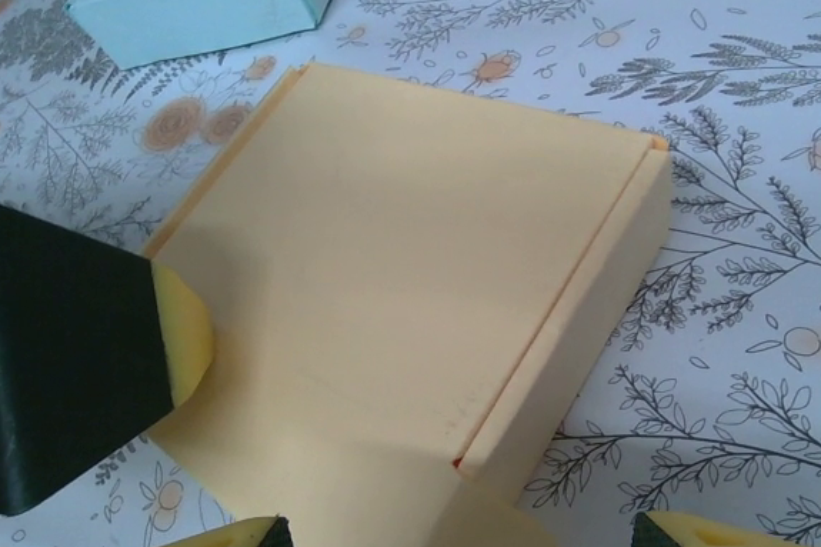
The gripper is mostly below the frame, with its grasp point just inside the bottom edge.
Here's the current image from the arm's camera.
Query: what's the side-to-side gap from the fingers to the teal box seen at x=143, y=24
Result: Should be 18 centimeters to the left.
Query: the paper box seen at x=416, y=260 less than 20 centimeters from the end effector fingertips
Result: Yes.
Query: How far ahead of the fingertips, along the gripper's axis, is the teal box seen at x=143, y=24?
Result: About 29 centimeters along the axis.
